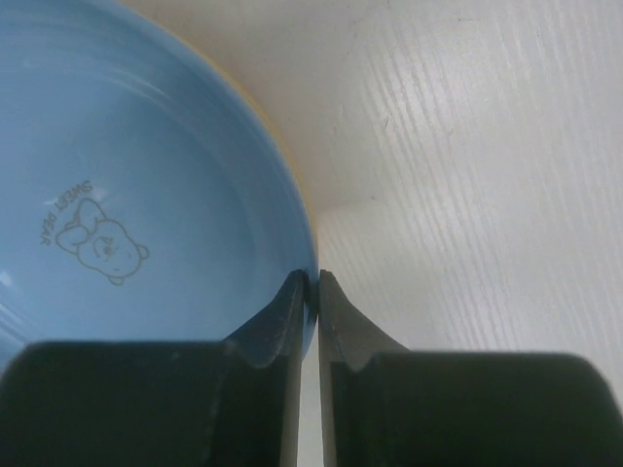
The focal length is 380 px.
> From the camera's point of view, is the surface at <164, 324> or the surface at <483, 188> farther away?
surface at <164, 324>
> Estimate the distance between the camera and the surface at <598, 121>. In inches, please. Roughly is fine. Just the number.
6
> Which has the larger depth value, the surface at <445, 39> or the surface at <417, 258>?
surface at <417, 258>
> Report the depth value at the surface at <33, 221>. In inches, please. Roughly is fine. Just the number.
7
